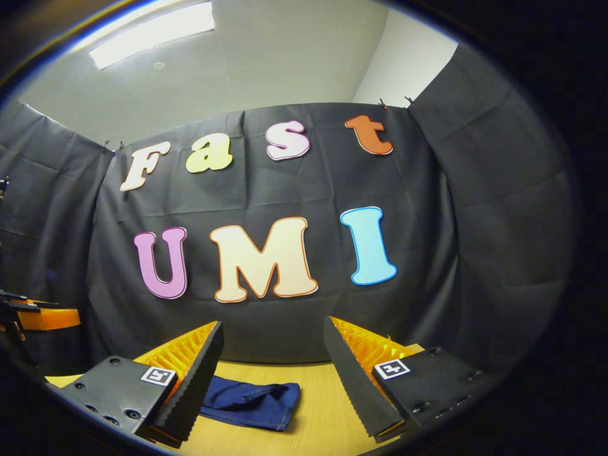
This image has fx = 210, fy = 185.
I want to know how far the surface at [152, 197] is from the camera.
0.722 m
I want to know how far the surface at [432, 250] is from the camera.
0.690 m
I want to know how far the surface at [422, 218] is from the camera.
0.721 m
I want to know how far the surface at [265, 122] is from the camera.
0.851 m
